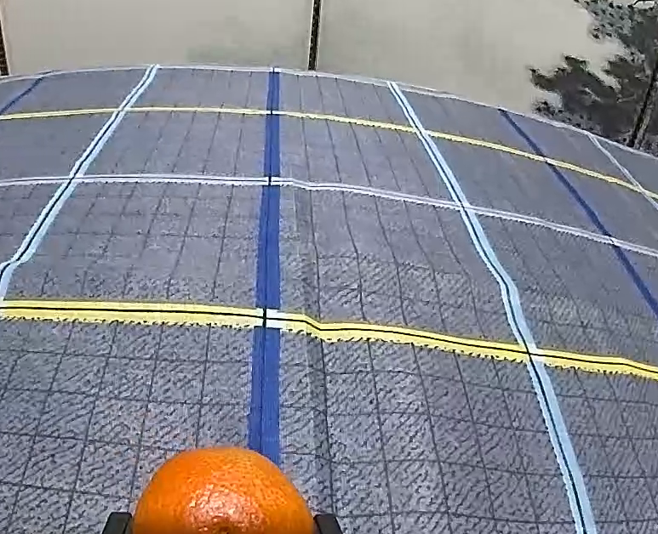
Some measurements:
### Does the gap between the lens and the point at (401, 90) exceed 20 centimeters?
Yep.

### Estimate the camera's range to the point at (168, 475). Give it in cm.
9.4

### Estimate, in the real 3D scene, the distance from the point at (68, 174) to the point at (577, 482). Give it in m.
0.271

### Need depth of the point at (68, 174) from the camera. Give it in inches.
10.0

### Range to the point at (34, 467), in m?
0.119

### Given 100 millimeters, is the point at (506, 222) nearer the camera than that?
Nope.

